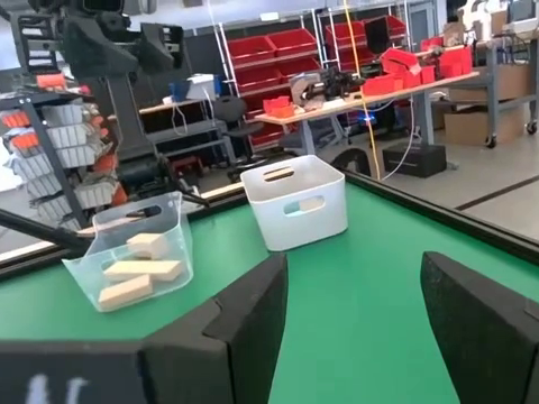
Lining up with the block at x=118, y=295 — what's the left/right and up/down move for the gripper?
1. 25.2cm to the left / 20.0cm up 2. 25.2cm to the left / 20.0cm down 3. 25.2cm to the right / 20.0cm down 4. 25.2cm to the right / 20.0cm up

2. 25.2cm to the left / 20.0cm down

If the hand keeps moving straight where it points, how far until the fingertips are level with the block at x=118, y=295?
1. 50.9cm 2. 95.6cm 3. 27.1cm 4. 14.5cm

3. 27.1cm

